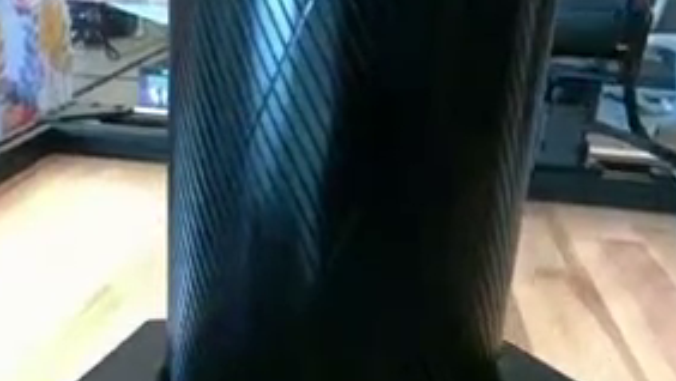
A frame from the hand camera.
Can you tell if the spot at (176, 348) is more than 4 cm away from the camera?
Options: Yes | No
Yes

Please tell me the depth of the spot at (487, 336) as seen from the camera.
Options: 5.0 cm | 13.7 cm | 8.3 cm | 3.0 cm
8.3 cm

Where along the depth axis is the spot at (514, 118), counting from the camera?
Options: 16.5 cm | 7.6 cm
7.6 cm

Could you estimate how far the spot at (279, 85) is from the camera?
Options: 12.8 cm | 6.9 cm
6.9 cm

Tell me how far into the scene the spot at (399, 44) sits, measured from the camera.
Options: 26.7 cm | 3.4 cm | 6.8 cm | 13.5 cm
6.8 cm

